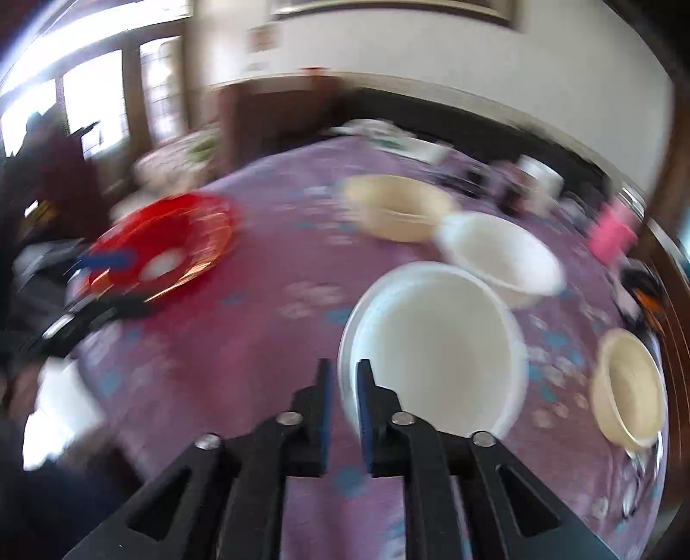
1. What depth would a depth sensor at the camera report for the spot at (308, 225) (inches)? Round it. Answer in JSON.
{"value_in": 13}
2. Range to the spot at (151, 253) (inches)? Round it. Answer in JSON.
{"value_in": 11}
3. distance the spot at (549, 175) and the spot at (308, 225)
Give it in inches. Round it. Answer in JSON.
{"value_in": 20}
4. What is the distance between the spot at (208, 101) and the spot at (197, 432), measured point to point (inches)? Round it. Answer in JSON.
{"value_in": 138}
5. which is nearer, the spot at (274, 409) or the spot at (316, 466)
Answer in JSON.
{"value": "spot at (316, 466)"}
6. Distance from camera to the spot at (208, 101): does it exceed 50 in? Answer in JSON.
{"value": true}
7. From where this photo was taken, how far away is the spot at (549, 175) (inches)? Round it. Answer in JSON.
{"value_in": 15}
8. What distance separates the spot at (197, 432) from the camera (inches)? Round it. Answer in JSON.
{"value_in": 6}
